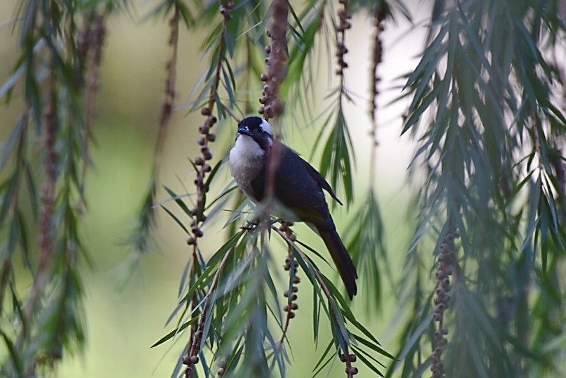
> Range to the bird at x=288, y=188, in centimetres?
107.2 cm
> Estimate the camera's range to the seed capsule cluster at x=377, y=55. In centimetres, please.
96.0 cm
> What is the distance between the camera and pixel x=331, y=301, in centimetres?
76.8 cm
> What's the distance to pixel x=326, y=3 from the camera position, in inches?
36.3 in
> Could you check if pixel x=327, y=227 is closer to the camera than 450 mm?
No
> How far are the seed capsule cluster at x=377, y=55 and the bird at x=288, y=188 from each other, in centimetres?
17.6 cm
